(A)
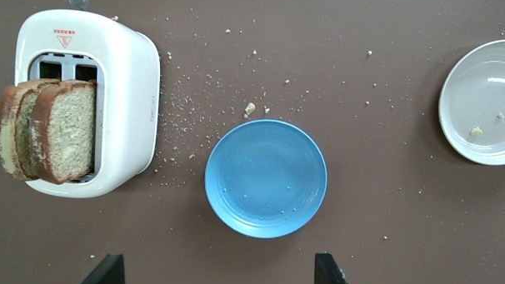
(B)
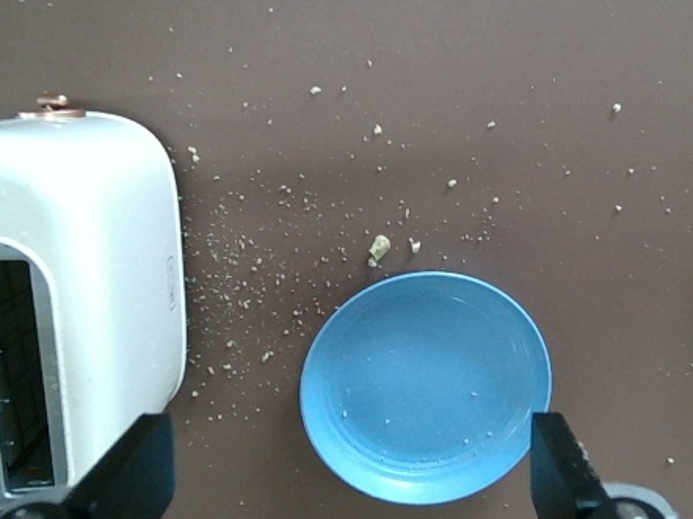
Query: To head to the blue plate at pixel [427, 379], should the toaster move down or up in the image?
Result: down
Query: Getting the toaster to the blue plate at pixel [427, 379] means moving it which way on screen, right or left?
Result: right
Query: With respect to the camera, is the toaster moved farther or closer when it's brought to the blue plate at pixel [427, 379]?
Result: farther
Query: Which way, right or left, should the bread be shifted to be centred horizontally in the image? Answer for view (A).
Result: right
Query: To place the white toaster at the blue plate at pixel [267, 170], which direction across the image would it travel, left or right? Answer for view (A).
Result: right
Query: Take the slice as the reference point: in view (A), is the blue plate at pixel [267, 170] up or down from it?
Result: down
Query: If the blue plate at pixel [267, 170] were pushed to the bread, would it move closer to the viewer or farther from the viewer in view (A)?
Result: closer
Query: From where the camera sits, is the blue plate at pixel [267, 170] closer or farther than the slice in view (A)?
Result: farther
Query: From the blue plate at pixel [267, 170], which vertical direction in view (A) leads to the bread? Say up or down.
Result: up
